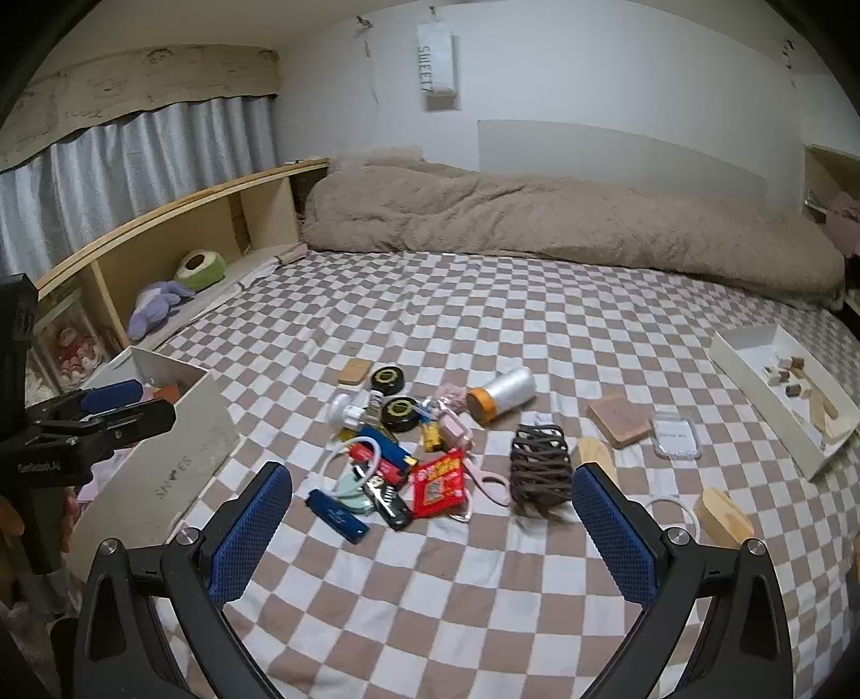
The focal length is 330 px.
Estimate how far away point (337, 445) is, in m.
0.394
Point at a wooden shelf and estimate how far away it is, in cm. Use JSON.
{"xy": [178, 237], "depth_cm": 75.8}
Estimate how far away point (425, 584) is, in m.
0.244
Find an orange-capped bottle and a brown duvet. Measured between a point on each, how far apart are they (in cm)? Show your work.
Orange-capped bottle: at (500, 397), depth ≈ 38.7 cm
Brown duvet: at (538, 220), depth ≈ 81.2 cm
Difference across the image ≈ 48.9 cm
Depth difference = 81.2 - 38.7 = 42.5 cm
Total distance = √(difference across the image² + depth difference²) = √(48.9² + 42.5²) = 64.8 cm
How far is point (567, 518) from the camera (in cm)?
28.1
